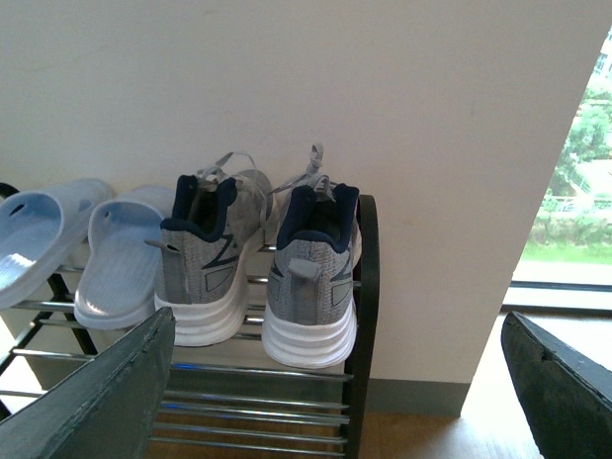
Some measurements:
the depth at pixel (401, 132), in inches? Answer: 18.6 inches.
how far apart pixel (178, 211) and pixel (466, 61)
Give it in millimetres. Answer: 342 millimetres.
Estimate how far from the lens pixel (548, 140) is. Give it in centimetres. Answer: 46.7 centimetres.
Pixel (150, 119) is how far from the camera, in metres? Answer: 0.483 metres.
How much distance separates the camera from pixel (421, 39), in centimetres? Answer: 41.8 centimetres.
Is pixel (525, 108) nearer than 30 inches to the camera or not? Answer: Yes.
